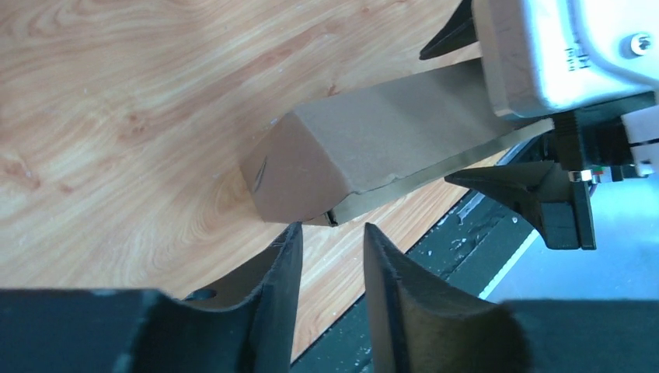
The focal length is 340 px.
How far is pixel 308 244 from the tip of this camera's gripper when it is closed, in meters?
0.211

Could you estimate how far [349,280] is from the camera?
0.373 m

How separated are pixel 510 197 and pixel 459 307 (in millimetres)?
146

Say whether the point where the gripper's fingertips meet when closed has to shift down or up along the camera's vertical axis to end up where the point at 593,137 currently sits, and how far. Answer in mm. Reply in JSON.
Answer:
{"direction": "up", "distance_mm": 39}

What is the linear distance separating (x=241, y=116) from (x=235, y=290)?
0.279 metres

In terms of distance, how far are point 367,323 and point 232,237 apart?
0.590ft

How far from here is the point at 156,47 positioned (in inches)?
11.84

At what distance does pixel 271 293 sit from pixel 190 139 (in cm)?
26.8

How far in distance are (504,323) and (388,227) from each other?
1.188ft

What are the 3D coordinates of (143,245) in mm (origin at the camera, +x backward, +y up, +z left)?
(-293, -49, 169)

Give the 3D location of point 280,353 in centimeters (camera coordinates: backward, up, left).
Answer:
(-9.8, -4.8, 1.6)

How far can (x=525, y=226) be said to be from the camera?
478 mm

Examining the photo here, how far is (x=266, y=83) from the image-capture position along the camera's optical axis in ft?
1.117

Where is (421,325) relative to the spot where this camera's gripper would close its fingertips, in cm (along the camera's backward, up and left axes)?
(9.3, -0.5, -1.6)

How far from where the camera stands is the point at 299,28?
0.356m

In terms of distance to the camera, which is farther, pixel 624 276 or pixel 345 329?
pixel 624 276

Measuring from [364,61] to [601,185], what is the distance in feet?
1.549

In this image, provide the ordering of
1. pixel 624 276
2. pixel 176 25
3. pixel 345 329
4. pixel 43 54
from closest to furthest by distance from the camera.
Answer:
pixel 43 54, pixel 176 25, pixel 345 329, pixel 624 276

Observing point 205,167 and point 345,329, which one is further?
point 345,329

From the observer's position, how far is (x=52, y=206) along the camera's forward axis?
26.8 centimetres

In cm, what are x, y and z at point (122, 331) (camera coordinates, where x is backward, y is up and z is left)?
(-3.1, -1.3, 2.0)

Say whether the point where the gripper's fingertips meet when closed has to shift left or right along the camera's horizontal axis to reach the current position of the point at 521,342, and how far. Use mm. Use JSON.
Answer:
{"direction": "right", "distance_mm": 20}

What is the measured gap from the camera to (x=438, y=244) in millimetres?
422

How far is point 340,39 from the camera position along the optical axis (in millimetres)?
376

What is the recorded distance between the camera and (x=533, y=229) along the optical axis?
48.7 centimetres

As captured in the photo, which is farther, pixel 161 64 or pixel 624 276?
pixel 624 276

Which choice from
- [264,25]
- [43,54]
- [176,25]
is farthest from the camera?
[264,25]
